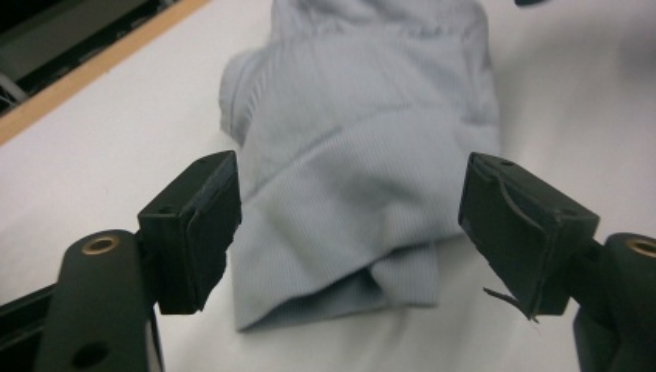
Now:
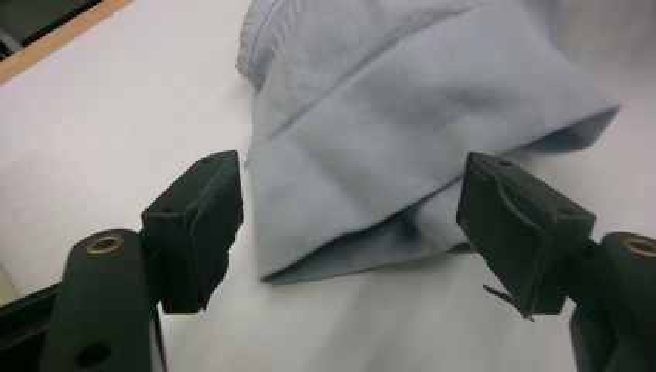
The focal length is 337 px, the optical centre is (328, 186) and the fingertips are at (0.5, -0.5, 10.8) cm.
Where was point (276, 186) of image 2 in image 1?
[248, 250]
